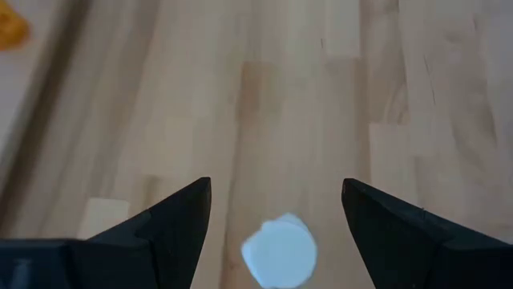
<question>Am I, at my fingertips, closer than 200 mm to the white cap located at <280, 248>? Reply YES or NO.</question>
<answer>YES</answer>
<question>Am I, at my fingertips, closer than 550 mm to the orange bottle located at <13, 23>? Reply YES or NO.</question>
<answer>YES</answer>
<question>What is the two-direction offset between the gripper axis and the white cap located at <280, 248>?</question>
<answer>4 mm to the right / 58 mm down</answer>
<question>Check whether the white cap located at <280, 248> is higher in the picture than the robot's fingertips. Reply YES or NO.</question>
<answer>NO</answer>
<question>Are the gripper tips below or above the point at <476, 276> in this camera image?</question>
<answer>above</answer>
